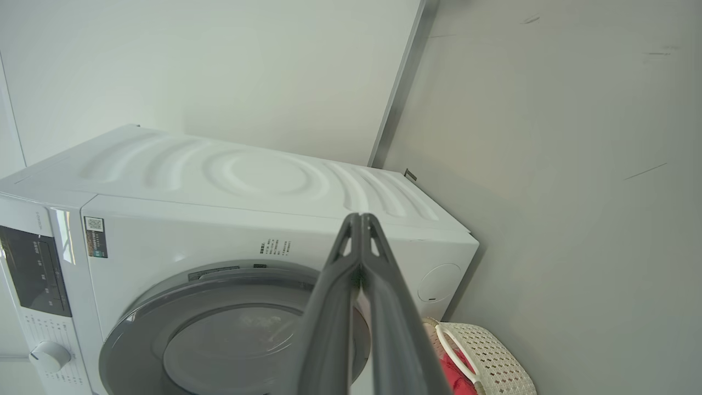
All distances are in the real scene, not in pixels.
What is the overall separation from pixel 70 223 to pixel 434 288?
554 millimetres

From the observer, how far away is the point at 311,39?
0.731 metres

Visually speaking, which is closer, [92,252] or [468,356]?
[92,252]

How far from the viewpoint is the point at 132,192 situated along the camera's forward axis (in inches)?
13.00

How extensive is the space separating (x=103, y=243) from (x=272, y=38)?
63.2 cm

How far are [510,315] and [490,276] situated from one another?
0.076 metres

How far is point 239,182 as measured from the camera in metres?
0.447

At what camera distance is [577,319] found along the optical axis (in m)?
0.402

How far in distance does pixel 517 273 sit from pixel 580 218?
0.145 metres

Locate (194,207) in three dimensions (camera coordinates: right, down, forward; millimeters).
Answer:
(-201, 15, 349)

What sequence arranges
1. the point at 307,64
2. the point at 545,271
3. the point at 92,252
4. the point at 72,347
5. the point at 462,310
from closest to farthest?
1. the point at 92,252
2. the point at 72,347
3. the point at 545,271
4. the point at 462,310
5. the point at 307,64

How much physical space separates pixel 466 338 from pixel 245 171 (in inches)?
18.60

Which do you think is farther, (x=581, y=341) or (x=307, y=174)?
(x=307, y=174)

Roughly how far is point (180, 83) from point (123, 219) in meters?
0.510

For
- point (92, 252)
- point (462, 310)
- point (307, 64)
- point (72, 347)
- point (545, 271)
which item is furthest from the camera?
point (307, 64)

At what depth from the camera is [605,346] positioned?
360mm

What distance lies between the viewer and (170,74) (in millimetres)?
651

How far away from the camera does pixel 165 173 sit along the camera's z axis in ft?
1.291

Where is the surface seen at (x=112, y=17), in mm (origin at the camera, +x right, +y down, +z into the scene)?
(-528, -396, 571)

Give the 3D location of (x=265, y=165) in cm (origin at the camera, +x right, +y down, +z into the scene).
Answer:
(-16.7, -6.0, 53.8)

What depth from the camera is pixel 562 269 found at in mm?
433

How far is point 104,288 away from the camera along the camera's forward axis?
32.4 centimetres

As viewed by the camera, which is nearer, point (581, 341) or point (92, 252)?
point (92, 252)
